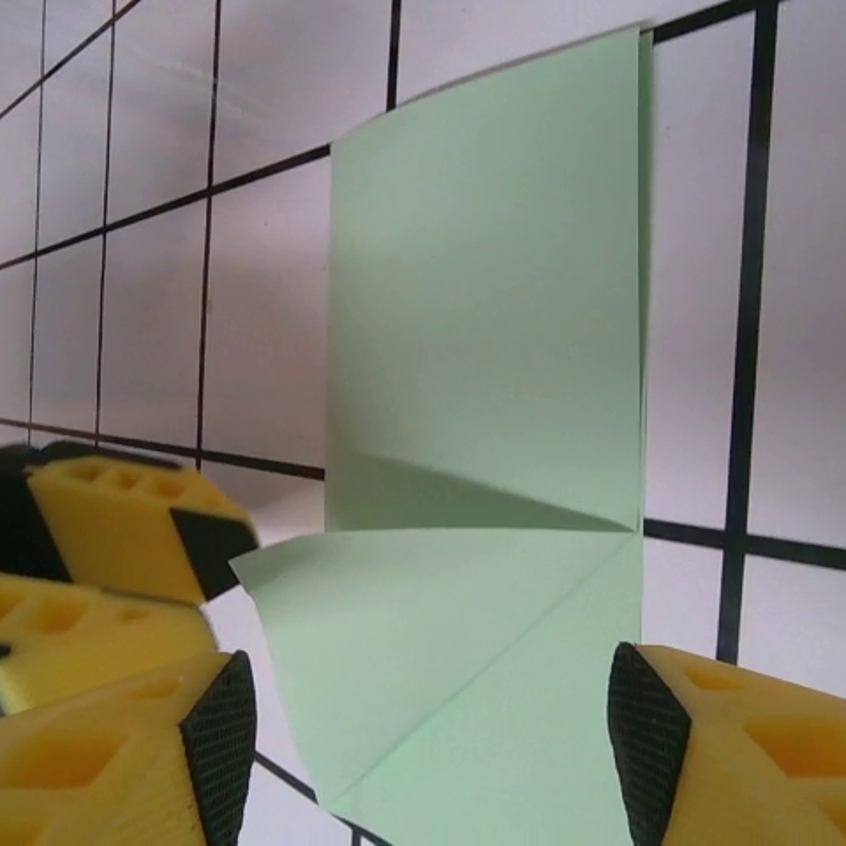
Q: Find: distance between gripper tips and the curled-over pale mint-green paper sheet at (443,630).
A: 8.8 cm.
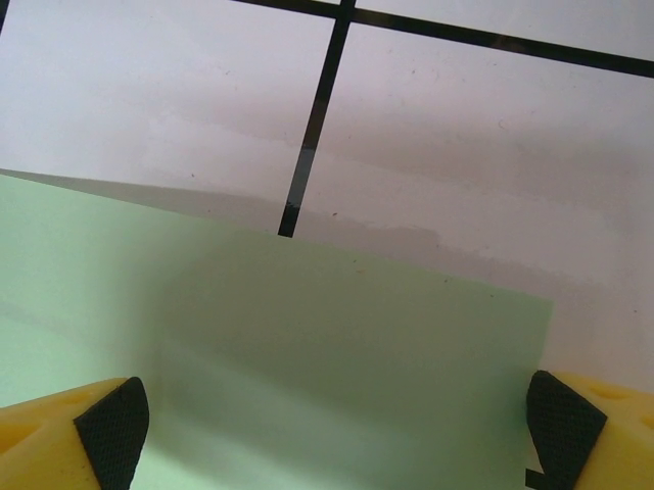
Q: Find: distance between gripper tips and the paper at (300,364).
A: 1.3 cm.
